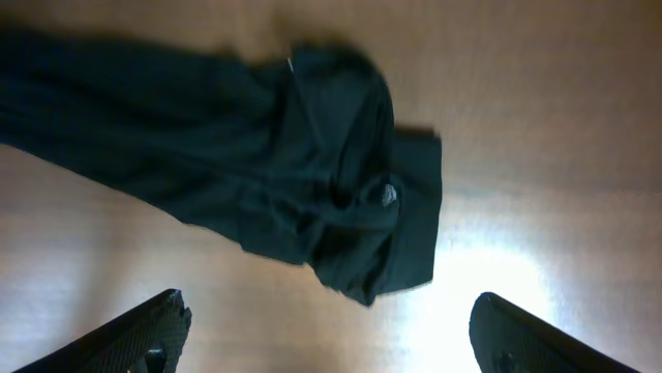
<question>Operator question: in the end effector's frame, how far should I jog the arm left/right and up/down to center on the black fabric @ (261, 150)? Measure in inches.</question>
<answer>left by 2.8 inches and down by 1.6 inches</answer>
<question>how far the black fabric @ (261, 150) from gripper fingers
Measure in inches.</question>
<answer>10.6 inches</answer>
